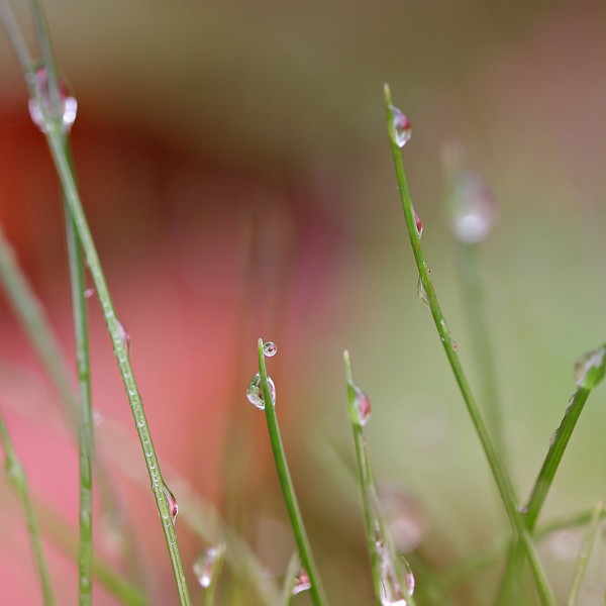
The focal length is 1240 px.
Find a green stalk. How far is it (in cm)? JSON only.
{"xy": [288, 488], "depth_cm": 6.4}
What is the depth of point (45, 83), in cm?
7.3
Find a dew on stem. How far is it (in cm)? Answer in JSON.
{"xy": [45, 103], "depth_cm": 7.2}
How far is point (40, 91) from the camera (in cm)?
7.3
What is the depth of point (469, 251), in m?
0.091
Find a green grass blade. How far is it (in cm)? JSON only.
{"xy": [585, 554], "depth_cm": 6.6}
